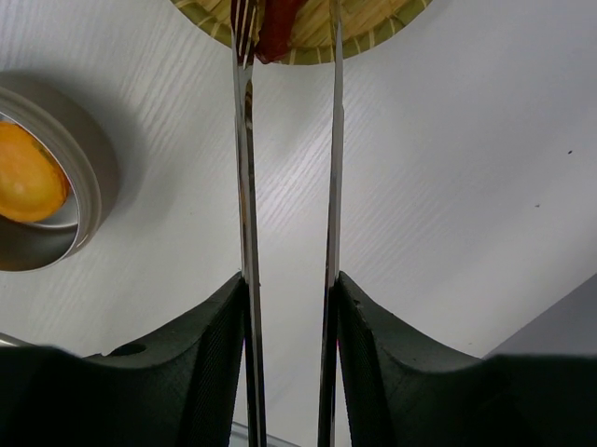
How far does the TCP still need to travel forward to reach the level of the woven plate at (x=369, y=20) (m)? 0.130 m
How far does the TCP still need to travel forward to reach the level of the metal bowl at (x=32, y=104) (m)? 0.094 m
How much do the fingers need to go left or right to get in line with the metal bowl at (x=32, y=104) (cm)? Left 13.8 cm
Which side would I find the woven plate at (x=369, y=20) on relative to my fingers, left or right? Right
